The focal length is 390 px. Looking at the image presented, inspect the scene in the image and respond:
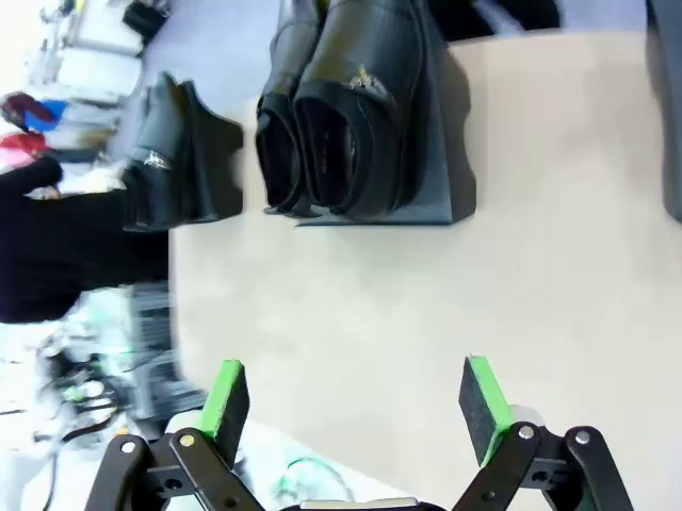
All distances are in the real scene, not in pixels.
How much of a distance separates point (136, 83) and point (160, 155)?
3.727 m

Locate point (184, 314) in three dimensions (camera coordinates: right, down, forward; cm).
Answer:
(-36.4, 12.0, 83.8)

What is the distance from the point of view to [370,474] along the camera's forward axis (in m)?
0.511

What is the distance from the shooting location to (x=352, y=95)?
0.937 feet

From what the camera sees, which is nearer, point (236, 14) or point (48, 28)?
point (236, 14)

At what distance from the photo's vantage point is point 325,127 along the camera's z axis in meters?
0.321

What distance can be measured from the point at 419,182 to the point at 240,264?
41.5 cm

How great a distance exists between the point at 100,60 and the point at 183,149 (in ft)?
12.081

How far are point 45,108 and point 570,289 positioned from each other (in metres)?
4.913

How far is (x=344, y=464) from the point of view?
54.3cm

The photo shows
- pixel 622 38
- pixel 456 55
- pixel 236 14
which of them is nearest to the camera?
pixel 622 38

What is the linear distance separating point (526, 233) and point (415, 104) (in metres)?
0.172

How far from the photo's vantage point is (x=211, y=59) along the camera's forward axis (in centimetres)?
230.1

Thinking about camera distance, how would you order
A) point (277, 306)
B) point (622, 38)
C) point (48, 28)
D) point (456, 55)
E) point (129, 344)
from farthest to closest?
point (48, 28) > point (129, 344) > point (277, 306) > point (456, 55) > point (622, 38)

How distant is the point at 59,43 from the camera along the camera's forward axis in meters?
2.791

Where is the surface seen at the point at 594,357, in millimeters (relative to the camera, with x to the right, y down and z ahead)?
(252, 94, 321)

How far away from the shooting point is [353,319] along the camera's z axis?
1.707 ft

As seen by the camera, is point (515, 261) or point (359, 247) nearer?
point (515, 261)

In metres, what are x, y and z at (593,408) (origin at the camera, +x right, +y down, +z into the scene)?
(0.258, 0.150, 0.319)

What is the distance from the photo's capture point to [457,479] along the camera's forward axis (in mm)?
421

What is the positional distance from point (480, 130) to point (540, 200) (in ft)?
0.336

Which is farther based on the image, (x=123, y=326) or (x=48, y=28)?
(x=48, y=28)

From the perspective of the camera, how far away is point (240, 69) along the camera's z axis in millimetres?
2085
